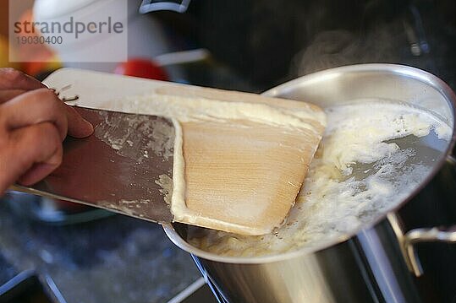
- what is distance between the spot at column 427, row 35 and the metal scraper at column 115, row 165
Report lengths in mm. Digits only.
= 569
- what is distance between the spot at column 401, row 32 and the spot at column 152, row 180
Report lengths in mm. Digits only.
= 538
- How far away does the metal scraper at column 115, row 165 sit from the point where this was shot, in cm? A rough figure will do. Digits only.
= 85
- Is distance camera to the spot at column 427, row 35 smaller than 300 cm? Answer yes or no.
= Yes.
